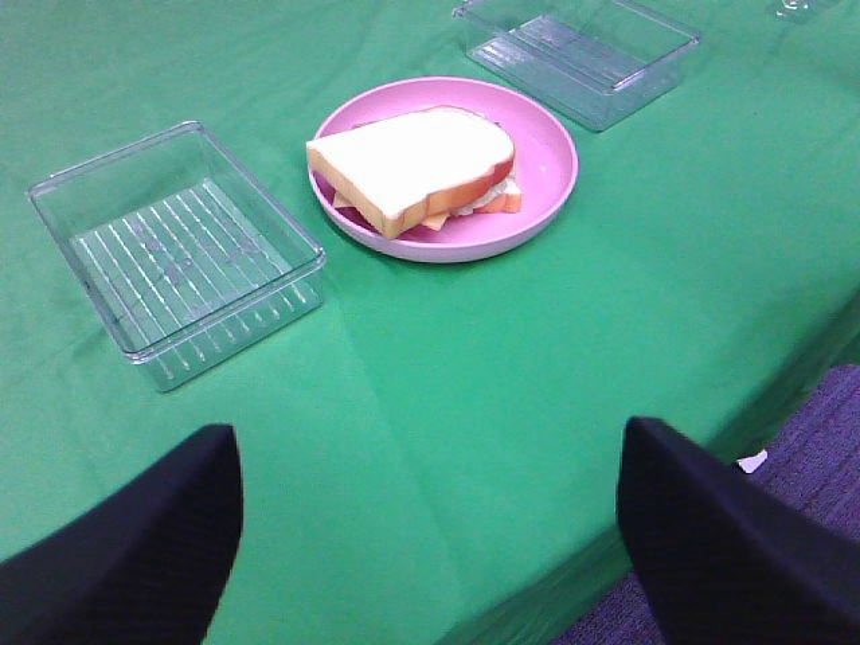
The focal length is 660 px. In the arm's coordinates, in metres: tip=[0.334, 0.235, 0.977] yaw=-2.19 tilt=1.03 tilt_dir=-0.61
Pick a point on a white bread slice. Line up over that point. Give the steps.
White bread slice: pixel (413, 167)
Where the gripper would land: below the picture
Gap right in the picture ≈ -0.008 m
Gap up in the picture ≈ 0.325 m
Picture right, in the arm's axes = (cos(yaw), sin(yaw)) = (cos(-2.19), sin(-2.19)) = (-0.580, -0.814)
Picture up, in the arm's axes = (-sin(yaw), cos(yaw)) = (0.814, -0.580)
Move = gap right × picture right + gap up × picture up = -0.008 × (-0.580, -0.814) + 0.325 × (0.814, -0.580) = (0.269, -0.182) m
Goal = tip + move = (0.334, 0.235) + (0.269, -0.182) = (0.603, 0.053) m
Distance to move = √(0.269² + (-0.182)²) = 0.325 m
Already lined up (within 0.02 m)? 0.325 ≥ 0.02, so no
